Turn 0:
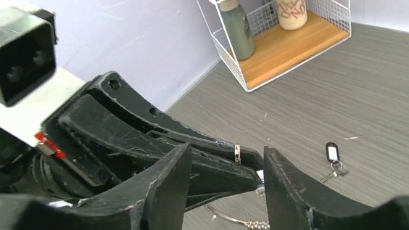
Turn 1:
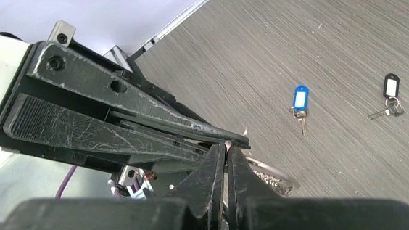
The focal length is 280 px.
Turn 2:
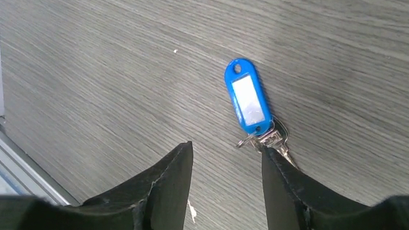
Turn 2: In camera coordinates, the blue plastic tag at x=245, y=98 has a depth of 0.173 meters.
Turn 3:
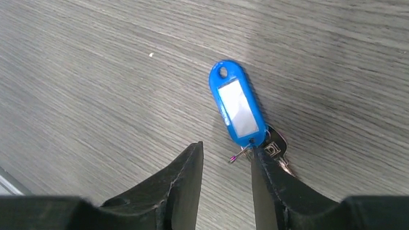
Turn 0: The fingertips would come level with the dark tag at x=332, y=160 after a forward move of 0.187 meters.
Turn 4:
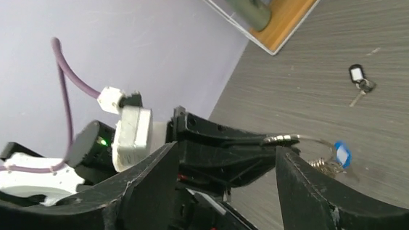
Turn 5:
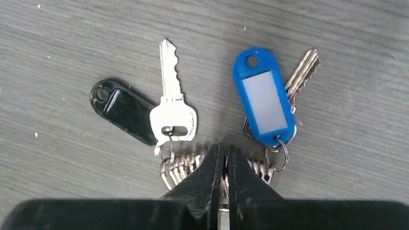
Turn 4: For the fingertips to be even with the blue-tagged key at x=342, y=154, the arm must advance 0.150 meters.
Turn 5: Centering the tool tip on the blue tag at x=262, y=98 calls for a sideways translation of 0.018 meters to the right.
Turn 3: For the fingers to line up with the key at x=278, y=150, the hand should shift 0.027 meters to the right.
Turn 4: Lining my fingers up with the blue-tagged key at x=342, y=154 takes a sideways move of 0.168 meters to the right.
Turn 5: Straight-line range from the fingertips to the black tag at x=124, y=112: 0.059 meters.
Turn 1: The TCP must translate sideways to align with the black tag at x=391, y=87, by 0.251 meters to the right.
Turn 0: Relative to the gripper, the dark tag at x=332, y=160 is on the right.
